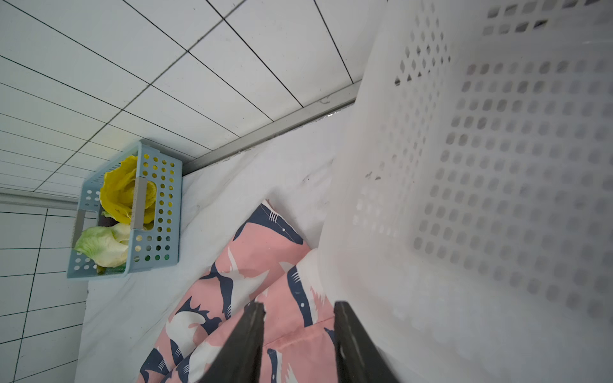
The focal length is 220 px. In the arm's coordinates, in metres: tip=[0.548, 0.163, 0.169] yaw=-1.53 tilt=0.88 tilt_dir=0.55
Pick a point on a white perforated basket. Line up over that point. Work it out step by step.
White perforated basket: at (467, 242)
Spot straight below the gripper: (375, 283)
Offset right in the image ≈ 0.079 m
Offset up in the image ≈ 0.035 m
Image right, in the arm's axes = (cos(yaw), sin(yaw)) = (cos(-1.53), sin(-1.53)) = (0.041, -0.999)
Image up, in the arm's axes = (-sin(yaw), cos(yaw)) = (0.999, 0.041)
Move = offset right * image right + offset up * image up = 0.079 * (0.041, -0.999) + 0.035 * (0.999, 0.041) = (0.038, -0.077) m
Target = tip + move = (0.548, 0.163) + (0.038, -0.077) = (0.586, 0.086) m
Length of the move = sqrt(0.038^2 + (-0.077)^2) = 0.086 m
Lined up before moving (within 0.02 m)? 0.086 >= 0.02, so no
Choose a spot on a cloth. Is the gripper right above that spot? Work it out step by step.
Cloth: at (262, 269)
Spot straight below the gripper: (375, 283)
Offset right in the image ≈ -0.149 m
Offset up in the image ≈ 0.007 m
Image right, in the arm's axes = (cos(yaw), sin(yaw)) = (cos(-1.53), sin(-1.53)) = (0.041, -0.999)
Image up, in the arm's axes = (-sin(yaw), cos(yaw)) = (0.999, 0.041)
Move = offset right * image right + offset up * image up = -0.149 * (0.041, -0.999) + 0.007 * (0.999, 0.041) = (0.001, 0.149) m
Target = tip + move = (0.548, 0.163) + (0.001, 0.149) = (0.549, 0.312) m
Length of the move = sqrt(0.001^2 + 0.149^2) = 0.149 m
Lined up (within 0.02 m)? 0.149 >= 0.02, so no
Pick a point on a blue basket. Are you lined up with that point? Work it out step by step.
Blue basket: at (154, 245)
Spot straight below the gripper: (375, 283)
Offset right in the image ≈ -0.339 m
Offset up in the image ≈ 0.038 m
Image right, in the arm's axes = (cos(yaw), sin(yaw)) = (cos(-1.53), sin(-1.53)) = (0.041, -0.999)
Image up, in the arm's axes = (-sin(yaw), cos(yaw)) = (0.999, 0.041)
Move = offset right * image right + offset up * image up = -0.339 * (0.041, -0.999) + 0.038 * (0.999, 0.041) = (0.024, 0.340) m
Target = tip + move = (0.548, 0.163) + (0.024, 0.340) = (0.572, 0.503) m
Length of the move = sqrt(0.024^2 + 0.340^2) = 0.341 m
Lined up (within 0.02 m)? 0.341 >= 0.02, so no
